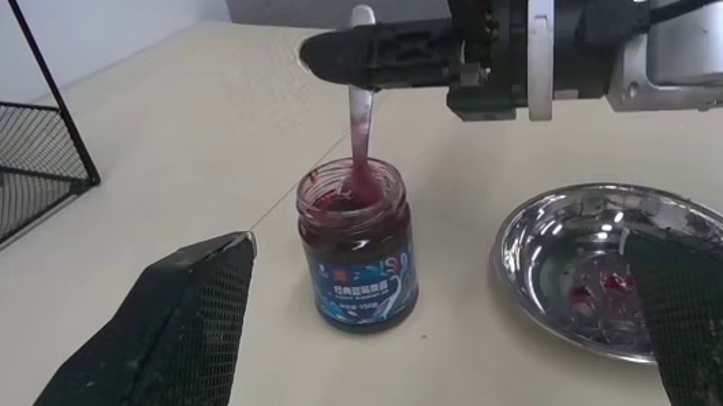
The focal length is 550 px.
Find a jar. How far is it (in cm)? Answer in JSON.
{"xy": [358, 245], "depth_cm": 25.4}
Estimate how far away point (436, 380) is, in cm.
26.3
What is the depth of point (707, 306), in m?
0.07
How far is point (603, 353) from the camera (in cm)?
24.4
